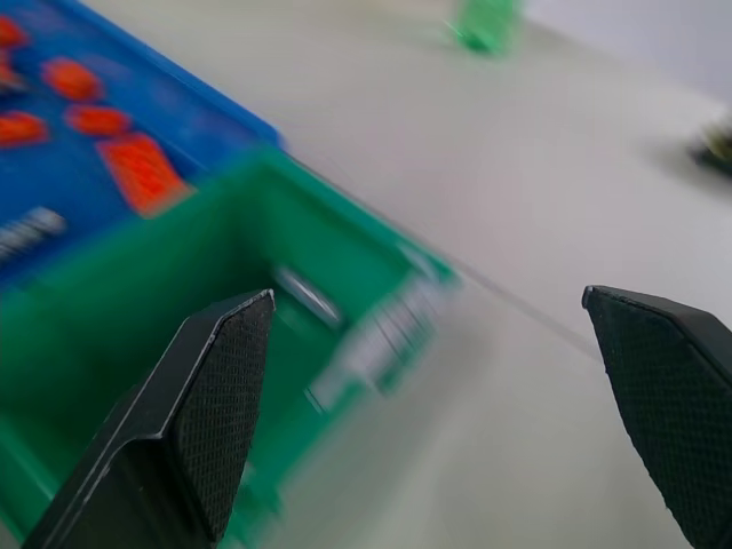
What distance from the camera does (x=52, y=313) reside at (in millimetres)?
169

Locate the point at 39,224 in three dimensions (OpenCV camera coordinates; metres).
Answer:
(-0.175, -0.027, 0.244)

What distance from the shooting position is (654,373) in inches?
3.02

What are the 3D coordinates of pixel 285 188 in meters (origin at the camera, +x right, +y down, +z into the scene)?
(-0.037, -0.043, 0.225)

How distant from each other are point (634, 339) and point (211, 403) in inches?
2.97

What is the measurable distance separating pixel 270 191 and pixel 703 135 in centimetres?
45.4

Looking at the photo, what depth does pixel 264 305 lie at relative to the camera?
95mm

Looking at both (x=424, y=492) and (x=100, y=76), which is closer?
(x=424, y=492)

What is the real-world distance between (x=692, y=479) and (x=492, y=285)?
0.21 metres

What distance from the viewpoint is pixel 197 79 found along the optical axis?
0.33 meters

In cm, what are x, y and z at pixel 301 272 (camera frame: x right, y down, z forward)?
(-3.2, -0.1, 24.8)

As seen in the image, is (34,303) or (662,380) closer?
(662,380)

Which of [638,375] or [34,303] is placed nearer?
[638,375]

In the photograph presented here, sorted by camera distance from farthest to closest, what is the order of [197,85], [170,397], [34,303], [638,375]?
[197,85] > [34,303] > [638,375] > [170,397]

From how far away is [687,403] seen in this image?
0.223 feet

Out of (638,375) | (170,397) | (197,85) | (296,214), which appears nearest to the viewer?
(170,397)

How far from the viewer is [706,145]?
0.43m

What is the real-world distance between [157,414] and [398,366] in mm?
170

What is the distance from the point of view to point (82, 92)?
0.33 metres

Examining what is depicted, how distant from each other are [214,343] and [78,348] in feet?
0.48

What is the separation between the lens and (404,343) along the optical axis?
7.73 inches

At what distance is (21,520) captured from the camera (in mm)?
142
